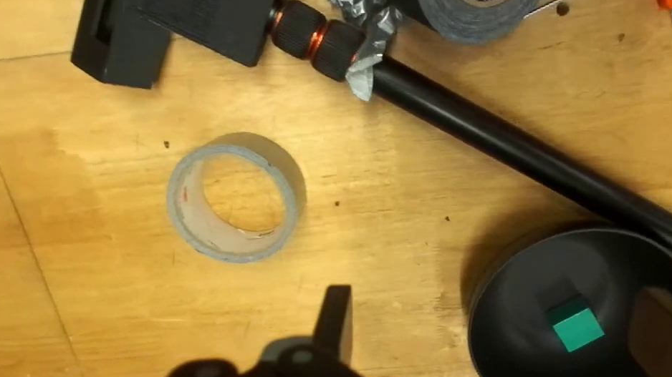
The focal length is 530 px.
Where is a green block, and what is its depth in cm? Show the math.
Position in the image: (574, 320)
Edges: (563, 303), (586, 344)
Apparent size = sqrt((586 - 563)^2 + (344 - 303)^2) = 47 px
Real size: about 3.8 cm
Depth = focal length * real size / apparent size = 530 * 3.8 / 47 = 42.9 cm
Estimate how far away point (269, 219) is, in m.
0.439
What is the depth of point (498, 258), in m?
0.416
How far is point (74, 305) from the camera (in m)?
0.468
